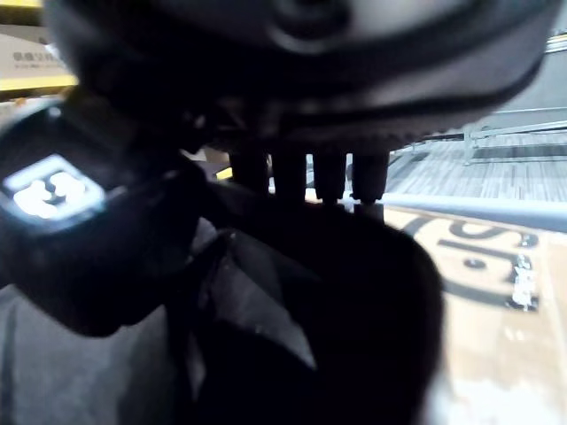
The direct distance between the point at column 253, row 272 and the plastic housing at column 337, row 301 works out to 1.1 inches.
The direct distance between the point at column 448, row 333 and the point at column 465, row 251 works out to 2.9 inches.
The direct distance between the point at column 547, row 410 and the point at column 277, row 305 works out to 3.4 inches.
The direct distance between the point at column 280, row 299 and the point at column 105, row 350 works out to 2.4 inches.
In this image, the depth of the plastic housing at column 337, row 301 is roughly 3.2 inches.
